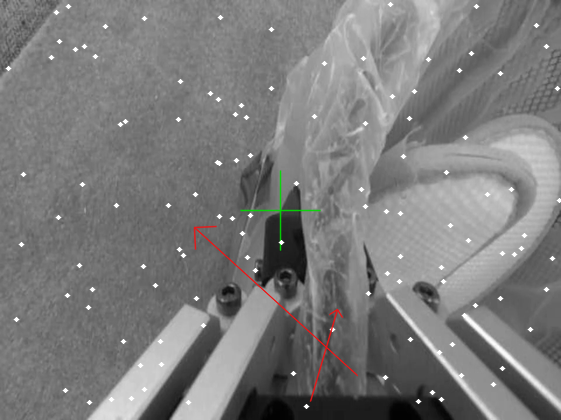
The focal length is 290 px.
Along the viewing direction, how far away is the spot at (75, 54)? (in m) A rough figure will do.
around 0.38 meters
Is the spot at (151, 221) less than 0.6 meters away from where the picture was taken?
yes
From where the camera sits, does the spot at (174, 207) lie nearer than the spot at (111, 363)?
no
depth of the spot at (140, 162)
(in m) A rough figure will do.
around 0.37 meters
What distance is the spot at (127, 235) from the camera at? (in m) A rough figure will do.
around 0.35 meters
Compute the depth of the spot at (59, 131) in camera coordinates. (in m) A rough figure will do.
around 0.35 meters
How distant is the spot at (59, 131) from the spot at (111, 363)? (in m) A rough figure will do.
around 0.22 meters
